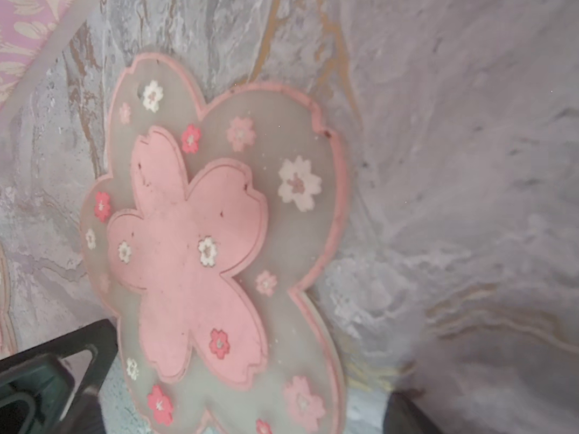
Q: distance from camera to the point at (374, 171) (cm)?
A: The depth of the point at (374, 171) is 9.9 cm.
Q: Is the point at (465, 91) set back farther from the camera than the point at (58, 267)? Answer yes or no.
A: No
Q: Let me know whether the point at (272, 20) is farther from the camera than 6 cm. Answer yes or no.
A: Yes
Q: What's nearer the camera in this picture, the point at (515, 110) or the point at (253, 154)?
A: Between the point at (253, 154) and the point at (515, 110), the nearer to the camera turns out to be the point at (515, 110).
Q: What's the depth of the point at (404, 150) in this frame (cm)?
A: Looking through the camera, the point at (404, 150) is about 9.4 cm away.
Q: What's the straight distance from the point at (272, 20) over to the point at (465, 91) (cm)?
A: distance from the point at (272, 20) to the point at (465, 91) is roughly 5.8 cm
